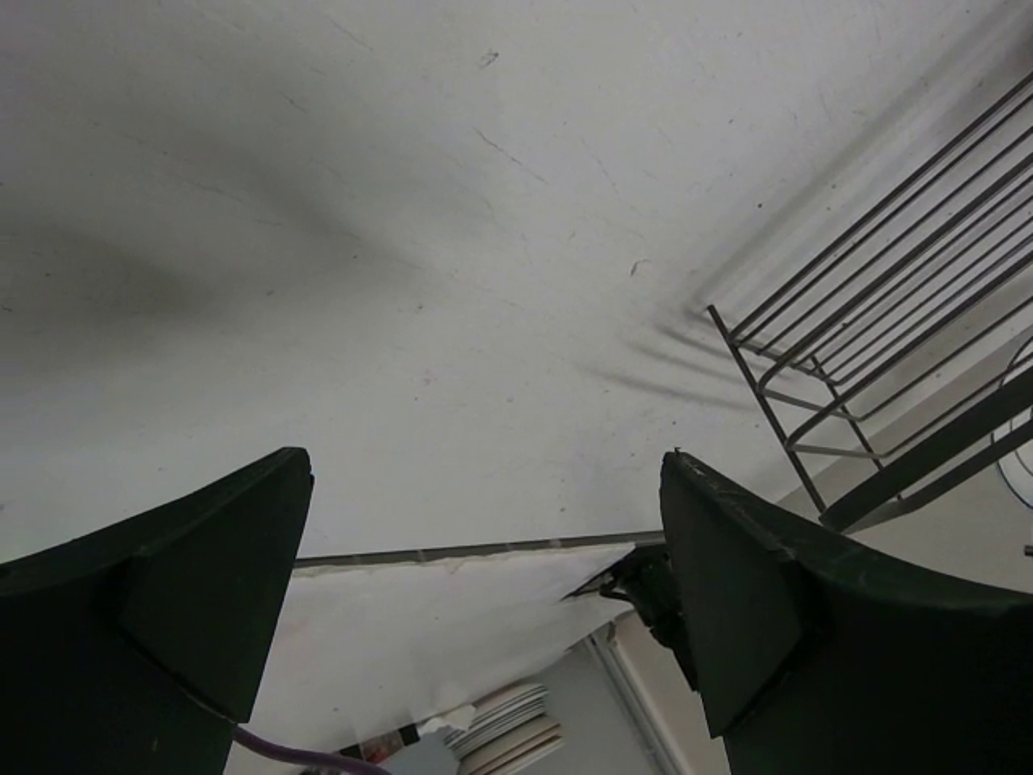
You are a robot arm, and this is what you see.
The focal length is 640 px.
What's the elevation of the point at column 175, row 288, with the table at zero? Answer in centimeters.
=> 0.0
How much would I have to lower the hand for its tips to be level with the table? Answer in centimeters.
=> 7.2
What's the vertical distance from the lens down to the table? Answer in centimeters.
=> 13.3
